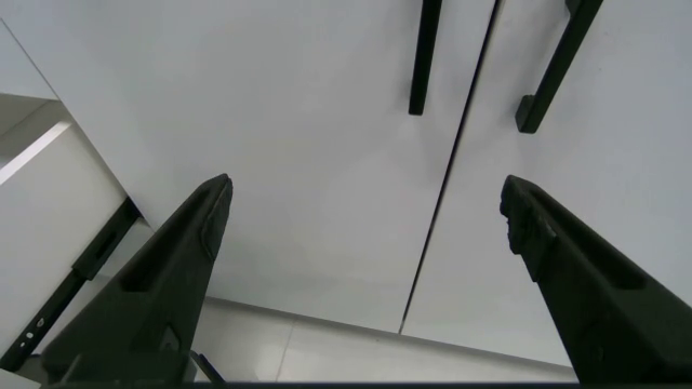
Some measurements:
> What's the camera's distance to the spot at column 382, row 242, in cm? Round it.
43 centimeters from the camera.
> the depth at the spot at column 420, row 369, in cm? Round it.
About 68 centimeters from the camera.
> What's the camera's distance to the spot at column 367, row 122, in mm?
I'd estimate 299 millimeters.
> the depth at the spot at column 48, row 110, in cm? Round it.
Maybe 39 centimeters.
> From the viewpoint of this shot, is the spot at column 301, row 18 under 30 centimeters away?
Yep
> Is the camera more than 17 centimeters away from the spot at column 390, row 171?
Yep
